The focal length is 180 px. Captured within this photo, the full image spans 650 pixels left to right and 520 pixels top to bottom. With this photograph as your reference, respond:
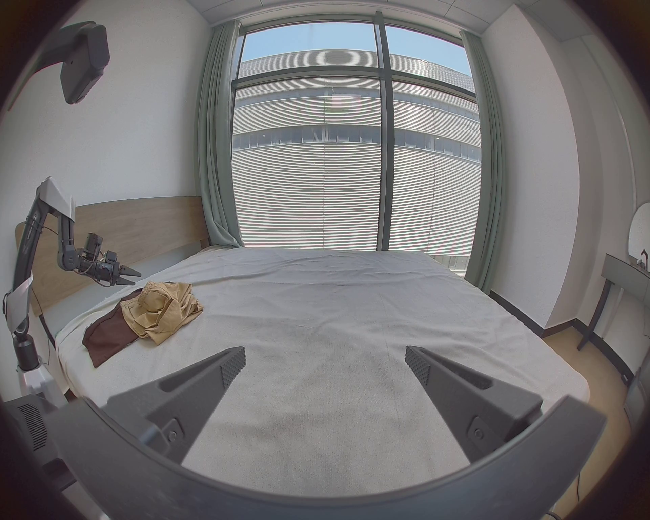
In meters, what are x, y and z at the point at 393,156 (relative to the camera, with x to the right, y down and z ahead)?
(0.551, -0.831, 1.242)

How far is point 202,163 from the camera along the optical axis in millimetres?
1196

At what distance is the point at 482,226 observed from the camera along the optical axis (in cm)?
121.9

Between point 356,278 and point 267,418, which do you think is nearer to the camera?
point 267,418

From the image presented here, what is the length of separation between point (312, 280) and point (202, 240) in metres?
1.239

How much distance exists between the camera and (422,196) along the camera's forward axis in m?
1.337

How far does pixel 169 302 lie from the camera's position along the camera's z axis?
44.5 cm

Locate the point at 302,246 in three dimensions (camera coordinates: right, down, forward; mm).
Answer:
(-202, -120, 1574)

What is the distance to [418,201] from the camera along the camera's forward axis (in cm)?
135.3

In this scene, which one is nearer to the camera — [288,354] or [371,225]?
[288,354]

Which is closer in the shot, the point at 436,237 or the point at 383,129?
the point at 383,129

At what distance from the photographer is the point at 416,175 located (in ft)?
4.247

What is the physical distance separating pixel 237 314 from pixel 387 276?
29.50 inches

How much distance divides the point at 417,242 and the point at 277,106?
1.754m

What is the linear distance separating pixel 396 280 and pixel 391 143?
1105 mm

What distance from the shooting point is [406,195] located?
1346 mm

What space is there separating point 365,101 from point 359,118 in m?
0.199

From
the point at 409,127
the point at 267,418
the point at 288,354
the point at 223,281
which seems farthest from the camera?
the point at 409,127

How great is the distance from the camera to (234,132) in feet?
4.212

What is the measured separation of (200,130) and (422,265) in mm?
2096

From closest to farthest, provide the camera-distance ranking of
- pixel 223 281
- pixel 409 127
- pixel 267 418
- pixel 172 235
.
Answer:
pixel 267 418 < pixel 223 281 < pixel 172 235 < pixel 409 127

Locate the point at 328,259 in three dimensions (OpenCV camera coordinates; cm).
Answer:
(2.2, -0.4, 118.4)

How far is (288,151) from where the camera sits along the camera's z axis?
4.424ft
